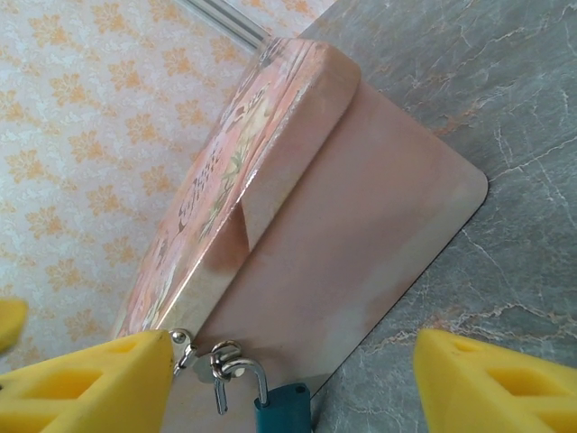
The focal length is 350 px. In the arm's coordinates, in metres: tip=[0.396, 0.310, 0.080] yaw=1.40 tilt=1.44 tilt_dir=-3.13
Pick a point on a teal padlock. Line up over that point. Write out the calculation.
Teal padlock: pixel (285, 414)
Where the gripper would land: (445, 404)
Offset right in the picture ≈ -0.062 m
Offset up in the picture ≈ 0.012 m (as if seen from straight overhead; perspective puts the point's pixel below the landing spot)
Picture right, in the arm's axes = (cos(yaw), sin(yaw)) = (cos(1.40), sin(1.40)) = (0.170, 0.985)
Picture up, in the arm's axes = (-sin(yaw), cos(yaw)) = (-0.985, 0.170)
Move = offset right × picture right + offset up × picture up = -0.062 × (0.170, 0.985) + 0.012 × (-0.985, 0.170) = (-0.022, -0.059) m
Target = tip + move = (0.396, 0.310) + (-0.022, -0.059) = (0.374, 0.251) m
Distance to move = √((-0.022)² + (-0.059)²) = 0.063 m
Lined up before moving (within 0.02 m)? 0.063 ≥ 0.02, so no
